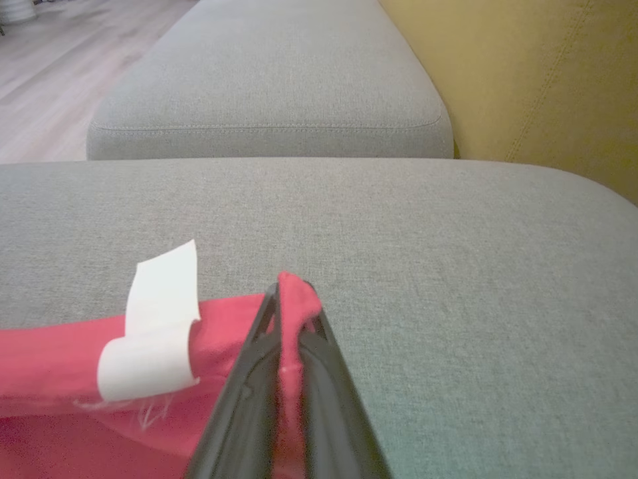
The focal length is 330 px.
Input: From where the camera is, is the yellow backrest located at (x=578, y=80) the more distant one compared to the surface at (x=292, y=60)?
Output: no
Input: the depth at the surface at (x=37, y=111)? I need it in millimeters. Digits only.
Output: 1232
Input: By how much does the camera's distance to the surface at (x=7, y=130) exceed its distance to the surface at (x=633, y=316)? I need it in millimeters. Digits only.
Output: 910
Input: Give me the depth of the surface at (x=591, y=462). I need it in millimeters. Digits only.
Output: 146
